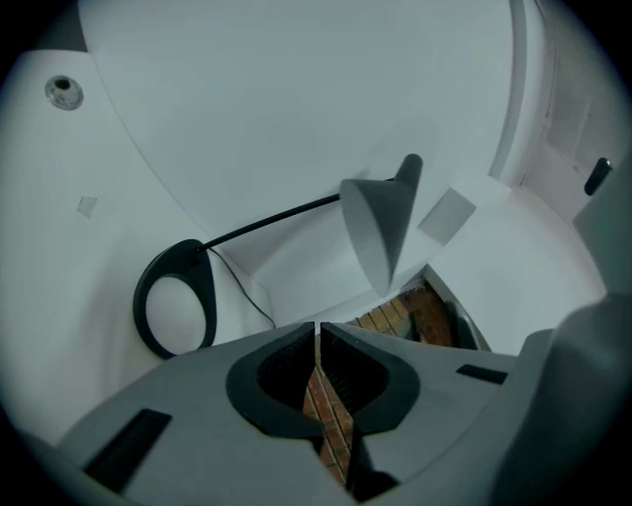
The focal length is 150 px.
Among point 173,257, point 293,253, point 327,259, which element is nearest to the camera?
point 173,257

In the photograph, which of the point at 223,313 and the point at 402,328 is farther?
the point at 402,328

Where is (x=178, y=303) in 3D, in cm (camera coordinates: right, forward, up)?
(-19.1, 16.7, -7.2)

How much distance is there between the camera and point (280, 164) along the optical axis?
26.4 centimetres

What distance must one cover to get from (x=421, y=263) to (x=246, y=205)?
59.7 cm

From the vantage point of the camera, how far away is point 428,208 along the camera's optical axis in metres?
0.521

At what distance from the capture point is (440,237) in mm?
504

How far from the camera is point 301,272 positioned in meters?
0.525

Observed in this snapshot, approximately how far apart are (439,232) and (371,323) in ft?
1.488

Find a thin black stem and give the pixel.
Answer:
[272, 220]

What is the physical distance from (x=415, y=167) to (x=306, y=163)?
0.204m

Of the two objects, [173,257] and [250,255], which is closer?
[173,257]

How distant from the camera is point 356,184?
12.8cm

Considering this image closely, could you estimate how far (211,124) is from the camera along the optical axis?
0.172 m

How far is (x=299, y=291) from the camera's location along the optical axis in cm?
51.9

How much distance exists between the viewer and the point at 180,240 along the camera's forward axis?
226mm

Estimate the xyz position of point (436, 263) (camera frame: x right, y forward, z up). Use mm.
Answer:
(472, 514, -42)

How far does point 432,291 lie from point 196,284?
0.818m
